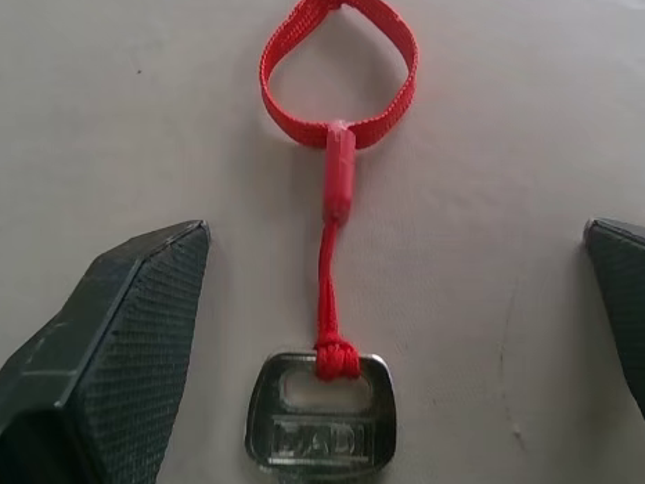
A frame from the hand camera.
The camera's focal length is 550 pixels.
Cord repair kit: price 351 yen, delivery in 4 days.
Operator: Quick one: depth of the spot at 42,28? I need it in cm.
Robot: approximately 12.6cm
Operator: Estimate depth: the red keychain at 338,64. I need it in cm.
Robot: approximately 11.7cm
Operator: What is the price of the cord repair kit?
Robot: 351 yen
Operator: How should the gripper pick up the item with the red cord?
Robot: Close the jaws gently around the stiff dark tag at the end, so the soft cord doesn't slip.
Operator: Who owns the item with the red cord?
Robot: Can't tell from the photo.
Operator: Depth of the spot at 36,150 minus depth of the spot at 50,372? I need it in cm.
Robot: approximately 5.5cm
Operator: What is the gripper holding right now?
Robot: Nothing; its jaws are open.
